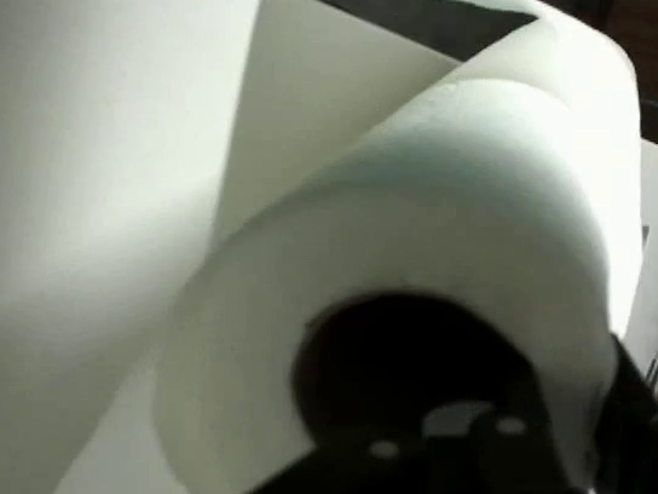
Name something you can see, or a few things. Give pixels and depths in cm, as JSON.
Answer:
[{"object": "roll", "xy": [439, 187], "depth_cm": 14.5}]

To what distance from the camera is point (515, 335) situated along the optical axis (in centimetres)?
14.4

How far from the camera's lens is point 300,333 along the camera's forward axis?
155 mm

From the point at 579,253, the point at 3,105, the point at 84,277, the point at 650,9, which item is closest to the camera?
the point at 579,253

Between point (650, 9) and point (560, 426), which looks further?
point (650, 9)

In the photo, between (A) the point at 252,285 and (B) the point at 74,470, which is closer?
(A) the point at 252,285

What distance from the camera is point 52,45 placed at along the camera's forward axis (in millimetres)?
221

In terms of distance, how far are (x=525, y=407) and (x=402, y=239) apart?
0.110ft

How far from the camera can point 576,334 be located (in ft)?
0.465

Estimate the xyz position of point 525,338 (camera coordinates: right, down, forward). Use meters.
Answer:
(0.032, 0.015, 0.143)

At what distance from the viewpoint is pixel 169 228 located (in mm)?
274

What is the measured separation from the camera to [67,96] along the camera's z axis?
0.229 m

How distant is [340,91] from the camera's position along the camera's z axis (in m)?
0.324

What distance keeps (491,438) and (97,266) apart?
158mm

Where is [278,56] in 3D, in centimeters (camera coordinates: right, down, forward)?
(-1.6, -6.2, 29.7)

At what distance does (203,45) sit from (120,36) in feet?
0.109

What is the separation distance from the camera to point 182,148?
269mm

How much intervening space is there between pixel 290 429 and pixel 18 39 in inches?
4.55
